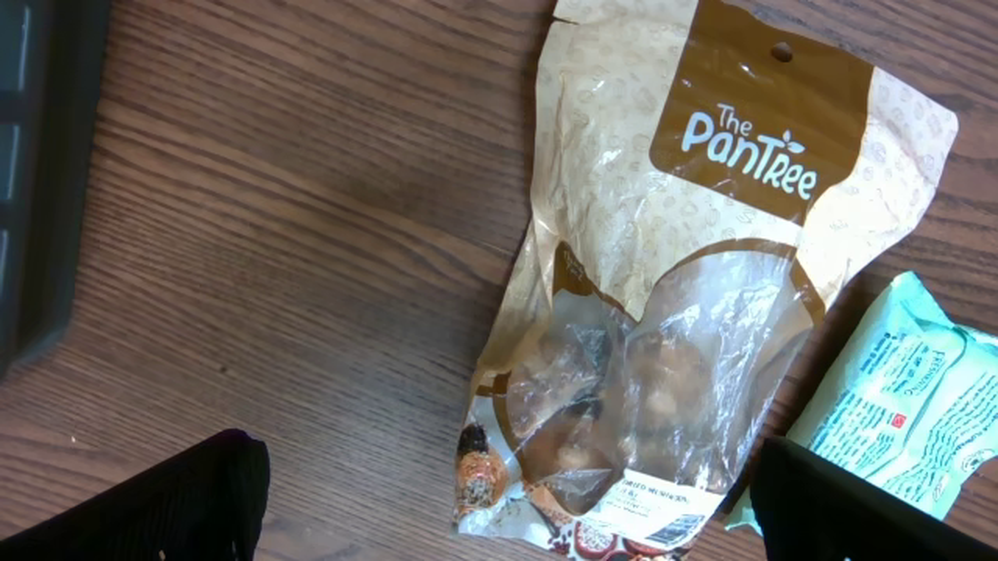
To push the green packet at (898, 418) off the farther of the photo's left and right edges, which side of it do I poke, right or left?
Answer: right
Sorting detections by x ascending, would the brown snack bag at (739, 161) come before or after an object sitting exactly at the image centre?
Answer: after
